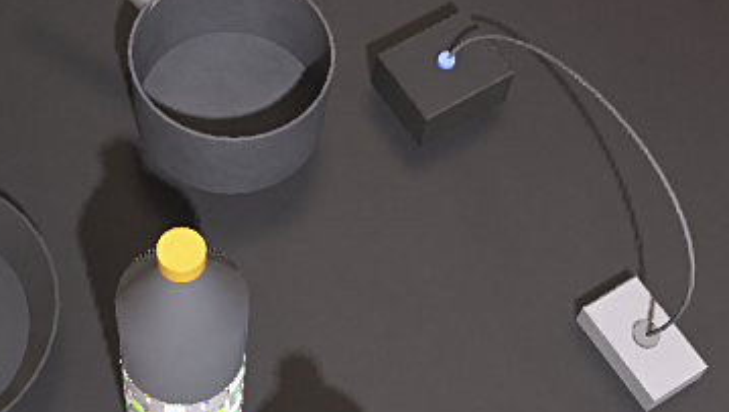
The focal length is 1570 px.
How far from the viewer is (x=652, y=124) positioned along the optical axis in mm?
1404

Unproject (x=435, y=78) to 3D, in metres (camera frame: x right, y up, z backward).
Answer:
(0.061, 0.110, -1.344)

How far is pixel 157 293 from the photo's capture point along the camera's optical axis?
984 millimetres

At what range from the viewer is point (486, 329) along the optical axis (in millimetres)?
1297

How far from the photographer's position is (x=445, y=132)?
1376 millimetres

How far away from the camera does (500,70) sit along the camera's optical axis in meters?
1.354

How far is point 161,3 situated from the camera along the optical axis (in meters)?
1.317

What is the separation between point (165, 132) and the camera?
1271 millimetres

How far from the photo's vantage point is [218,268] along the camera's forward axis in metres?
1.002
